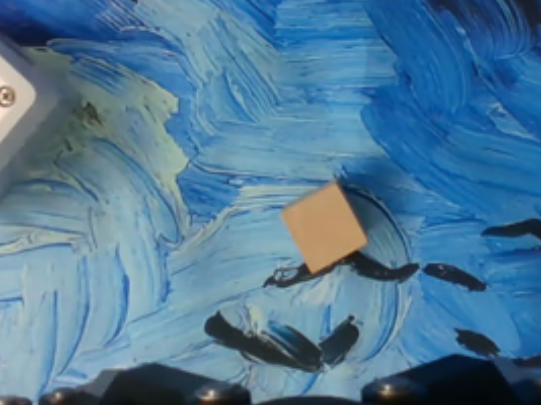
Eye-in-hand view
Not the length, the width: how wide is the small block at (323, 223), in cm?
roughly 3 centimeters
